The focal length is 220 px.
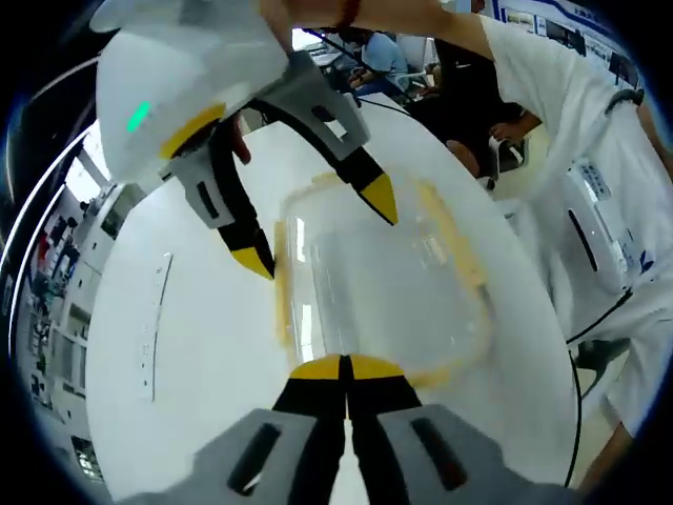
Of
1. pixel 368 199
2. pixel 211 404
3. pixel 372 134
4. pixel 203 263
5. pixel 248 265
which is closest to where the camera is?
pixel 368 199

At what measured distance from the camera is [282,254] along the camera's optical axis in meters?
0.187

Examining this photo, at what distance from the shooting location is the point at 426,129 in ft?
1.268

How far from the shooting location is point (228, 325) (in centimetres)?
25.3

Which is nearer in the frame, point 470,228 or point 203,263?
point 470,228

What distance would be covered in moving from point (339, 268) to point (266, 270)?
11.3 cm

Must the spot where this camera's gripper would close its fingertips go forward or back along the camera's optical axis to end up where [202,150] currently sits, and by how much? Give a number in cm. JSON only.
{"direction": "back", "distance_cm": 2.7}

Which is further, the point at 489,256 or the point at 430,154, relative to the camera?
the point at 430,154

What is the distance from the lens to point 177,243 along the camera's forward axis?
15.28 inches

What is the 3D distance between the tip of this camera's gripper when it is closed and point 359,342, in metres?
0.095

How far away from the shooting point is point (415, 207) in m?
0.283

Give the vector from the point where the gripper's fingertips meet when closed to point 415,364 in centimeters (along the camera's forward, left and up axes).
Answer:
(5.8, -7.3, -5.6)

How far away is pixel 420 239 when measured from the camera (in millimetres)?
255

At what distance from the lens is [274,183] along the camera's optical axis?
394mm

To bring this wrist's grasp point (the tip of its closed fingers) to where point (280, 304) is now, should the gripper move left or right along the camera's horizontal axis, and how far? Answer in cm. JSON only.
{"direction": "left", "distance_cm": 4.4}

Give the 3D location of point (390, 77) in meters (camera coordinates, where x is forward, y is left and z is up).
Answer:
(1.185, -0.346, 1.235)

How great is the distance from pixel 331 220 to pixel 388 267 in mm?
108

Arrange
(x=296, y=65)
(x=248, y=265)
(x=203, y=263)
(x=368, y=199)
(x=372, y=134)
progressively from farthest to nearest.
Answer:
(x=372, y=134)
(x=203, y=263)
(x=248, y=265)
(x=368, y=199)
(x=296, y=65)

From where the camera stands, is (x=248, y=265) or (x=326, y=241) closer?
(x=248, y=265)

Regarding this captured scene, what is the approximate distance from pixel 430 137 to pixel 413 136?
34 mm

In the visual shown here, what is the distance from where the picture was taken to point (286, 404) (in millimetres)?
61

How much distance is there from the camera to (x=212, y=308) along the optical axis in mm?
273

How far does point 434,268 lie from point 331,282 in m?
0.118

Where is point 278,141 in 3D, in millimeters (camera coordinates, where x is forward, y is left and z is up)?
(504, 163, 283)

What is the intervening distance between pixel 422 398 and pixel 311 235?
23.8 centimetres

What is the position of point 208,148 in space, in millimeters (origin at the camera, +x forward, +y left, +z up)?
(97, 74, 57)

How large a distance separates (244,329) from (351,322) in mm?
135
